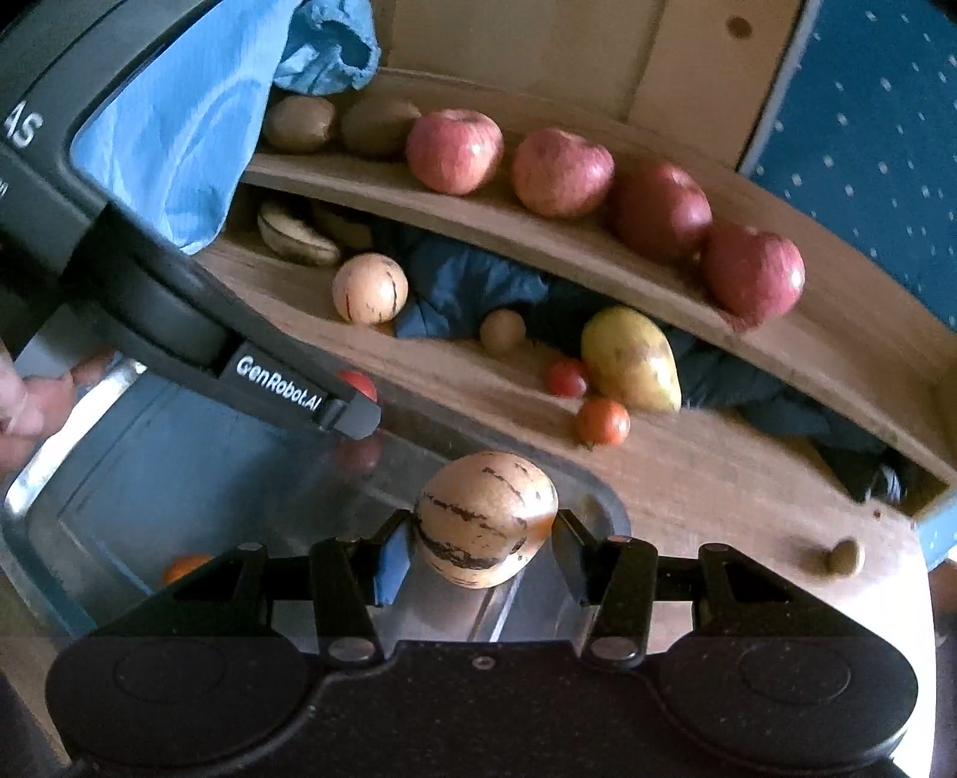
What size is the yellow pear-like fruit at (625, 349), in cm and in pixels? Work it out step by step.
Physical span ≈ 6.0 cm
Edge pixels: (617, 306), (638, 410)
Span in the image = √((638 − 617)² + (410 − 306)²) = 106 px
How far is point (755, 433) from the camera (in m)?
0.28
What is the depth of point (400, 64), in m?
0.28
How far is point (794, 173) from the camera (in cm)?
23.0
